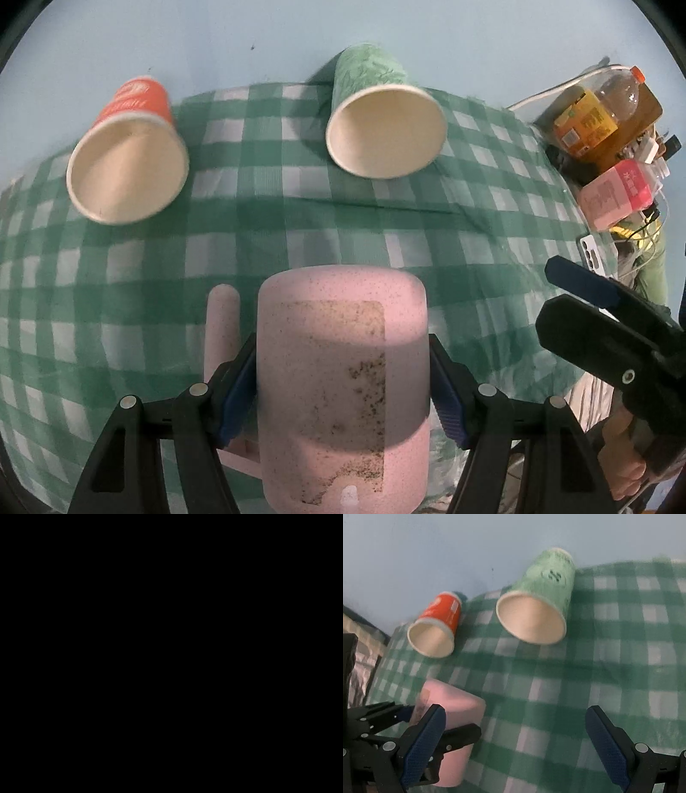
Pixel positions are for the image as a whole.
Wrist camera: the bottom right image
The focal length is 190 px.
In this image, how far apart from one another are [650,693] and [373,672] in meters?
0.78

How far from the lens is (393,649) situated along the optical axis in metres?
0.46

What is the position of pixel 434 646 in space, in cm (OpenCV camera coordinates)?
(-15.2, -1.3, 33.9)

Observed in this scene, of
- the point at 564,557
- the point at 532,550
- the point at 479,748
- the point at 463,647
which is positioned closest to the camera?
the point at 479,748

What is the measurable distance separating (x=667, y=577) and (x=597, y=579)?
0.12 m

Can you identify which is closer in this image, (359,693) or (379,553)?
(379,553)

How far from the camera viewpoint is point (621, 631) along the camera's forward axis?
20.3 centimetres

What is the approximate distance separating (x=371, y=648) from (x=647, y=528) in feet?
2.60

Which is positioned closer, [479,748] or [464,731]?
[464,731]

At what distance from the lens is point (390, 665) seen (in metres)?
0.42

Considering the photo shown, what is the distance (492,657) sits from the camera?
275 mm

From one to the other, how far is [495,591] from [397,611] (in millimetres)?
323

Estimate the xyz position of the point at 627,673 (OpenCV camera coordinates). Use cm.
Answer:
(12.1, 2.1, 17.8)

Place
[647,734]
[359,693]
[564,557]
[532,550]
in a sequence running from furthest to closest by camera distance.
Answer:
[359,693], [532,550], [564,557], [647,734]

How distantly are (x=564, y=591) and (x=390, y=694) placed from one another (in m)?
0.41

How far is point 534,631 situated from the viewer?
253 millimetres

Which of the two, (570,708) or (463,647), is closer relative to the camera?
(570,708)

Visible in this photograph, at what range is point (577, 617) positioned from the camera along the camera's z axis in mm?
242

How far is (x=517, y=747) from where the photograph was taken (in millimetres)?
193

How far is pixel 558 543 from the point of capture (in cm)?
24.8

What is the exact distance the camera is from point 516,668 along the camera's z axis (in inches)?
9.72

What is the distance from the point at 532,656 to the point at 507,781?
156 millimetres

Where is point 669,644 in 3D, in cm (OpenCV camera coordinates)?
(17.7, -1.2, 16.6)
